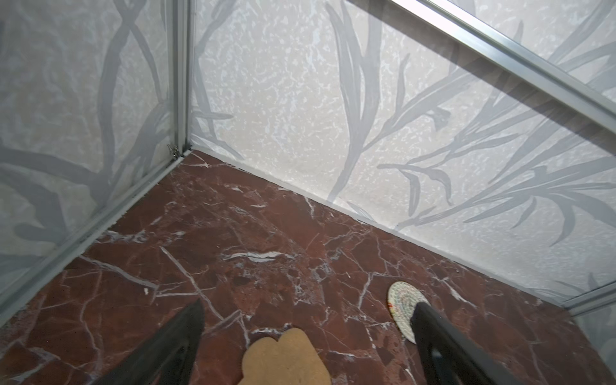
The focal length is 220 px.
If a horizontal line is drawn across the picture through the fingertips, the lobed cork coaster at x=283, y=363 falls below it.
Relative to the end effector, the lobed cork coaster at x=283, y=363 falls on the left.
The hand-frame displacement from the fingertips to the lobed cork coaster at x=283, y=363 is 2.9 cm left, 22.5 cm down and 9.7 cm forward.
